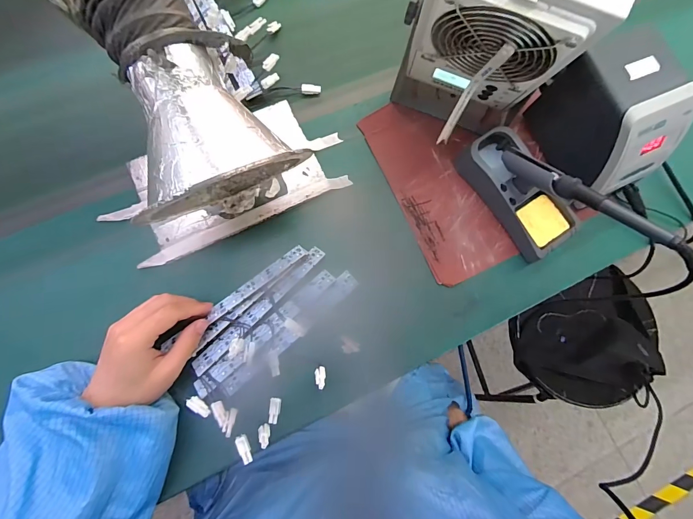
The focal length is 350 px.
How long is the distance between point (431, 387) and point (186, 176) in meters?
0.553

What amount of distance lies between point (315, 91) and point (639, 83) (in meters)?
0.378

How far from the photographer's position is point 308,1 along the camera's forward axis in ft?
1.736

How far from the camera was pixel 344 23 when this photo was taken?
51.7cm

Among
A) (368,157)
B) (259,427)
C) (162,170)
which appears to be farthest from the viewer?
(368,157)

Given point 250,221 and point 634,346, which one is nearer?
point 250,221

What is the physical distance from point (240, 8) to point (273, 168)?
0.291m

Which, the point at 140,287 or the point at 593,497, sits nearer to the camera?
the point at 140,287

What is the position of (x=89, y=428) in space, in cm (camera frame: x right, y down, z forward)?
(-23.4, 15.4, 31.8)

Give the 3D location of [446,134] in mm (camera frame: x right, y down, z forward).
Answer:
(111, -138, 386)

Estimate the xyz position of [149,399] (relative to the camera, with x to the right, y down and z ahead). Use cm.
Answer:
(-19.6, 14.0, 34.7)

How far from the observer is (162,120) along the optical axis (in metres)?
0.287

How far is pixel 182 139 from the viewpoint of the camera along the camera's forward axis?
0.282 m

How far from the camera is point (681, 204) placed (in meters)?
0.481

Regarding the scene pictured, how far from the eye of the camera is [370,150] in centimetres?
46.7

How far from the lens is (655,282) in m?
1.311

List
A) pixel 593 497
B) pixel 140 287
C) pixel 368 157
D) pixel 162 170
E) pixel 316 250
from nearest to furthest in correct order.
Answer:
1. pixel 162 170
2. pixel 316 250
3. pixel 368 157
4. pixel 140 287
5. pixel 593 497

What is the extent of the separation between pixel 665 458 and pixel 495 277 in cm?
127.7

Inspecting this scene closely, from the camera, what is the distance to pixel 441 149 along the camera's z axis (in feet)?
1.562

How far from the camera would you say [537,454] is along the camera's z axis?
3.675ft

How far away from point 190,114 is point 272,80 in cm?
21.2

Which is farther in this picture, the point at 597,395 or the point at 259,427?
the point at 597,395

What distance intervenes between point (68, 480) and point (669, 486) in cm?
160.4
